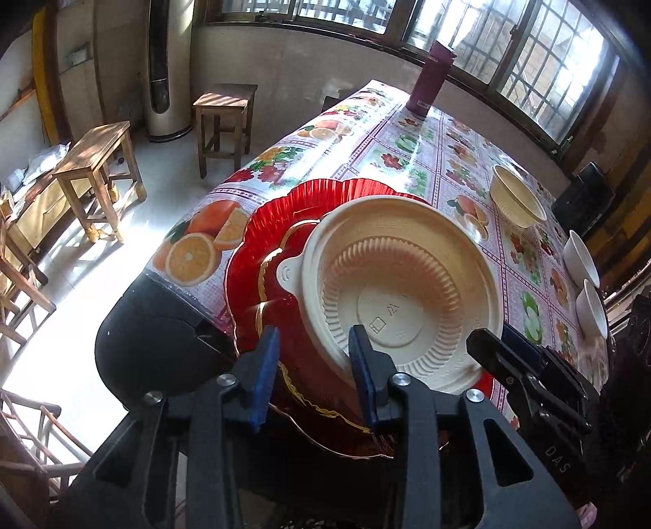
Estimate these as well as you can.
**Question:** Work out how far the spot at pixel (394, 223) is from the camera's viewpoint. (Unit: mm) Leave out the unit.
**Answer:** 174

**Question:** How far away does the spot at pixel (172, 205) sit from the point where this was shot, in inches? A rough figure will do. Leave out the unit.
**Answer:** 45

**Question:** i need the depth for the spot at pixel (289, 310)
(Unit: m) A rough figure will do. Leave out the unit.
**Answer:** 0.12

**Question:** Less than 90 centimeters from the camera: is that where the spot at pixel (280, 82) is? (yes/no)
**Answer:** No.

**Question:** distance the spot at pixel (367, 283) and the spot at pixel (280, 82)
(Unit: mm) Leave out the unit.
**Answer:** 1604

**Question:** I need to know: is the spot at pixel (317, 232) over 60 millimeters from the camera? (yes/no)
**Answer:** Yes.

